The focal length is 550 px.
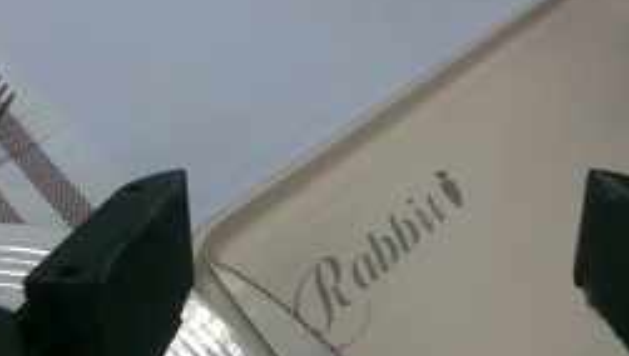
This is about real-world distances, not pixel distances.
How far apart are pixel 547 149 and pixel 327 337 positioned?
151 mm

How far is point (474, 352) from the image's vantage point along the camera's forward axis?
0.206 metres

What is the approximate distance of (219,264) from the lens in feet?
0.701

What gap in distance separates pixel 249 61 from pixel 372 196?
0.103 m

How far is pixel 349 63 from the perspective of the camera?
29.5 centimetres

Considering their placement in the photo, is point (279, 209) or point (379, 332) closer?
point (379, 332)

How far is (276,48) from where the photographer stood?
11.63 inches

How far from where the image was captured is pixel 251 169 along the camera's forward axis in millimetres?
247

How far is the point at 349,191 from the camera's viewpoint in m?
0.242

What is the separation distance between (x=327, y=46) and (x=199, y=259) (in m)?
0.148

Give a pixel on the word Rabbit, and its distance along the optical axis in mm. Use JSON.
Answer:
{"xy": [374, 249], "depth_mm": 226}

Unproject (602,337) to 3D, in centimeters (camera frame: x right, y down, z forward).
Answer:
(11.7, 6.5, 21.5)

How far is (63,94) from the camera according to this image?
10.24 inches

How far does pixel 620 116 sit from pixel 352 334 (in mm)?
200

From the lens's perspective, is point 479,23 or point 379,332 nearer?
point 379,332

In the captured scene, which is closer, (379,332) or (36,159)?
(379,332)

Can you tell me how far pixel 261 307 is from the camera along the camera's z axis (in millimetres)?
205

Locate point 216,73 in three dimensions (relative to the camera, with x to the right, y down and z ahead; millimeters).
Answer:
(-49, -53, 279)
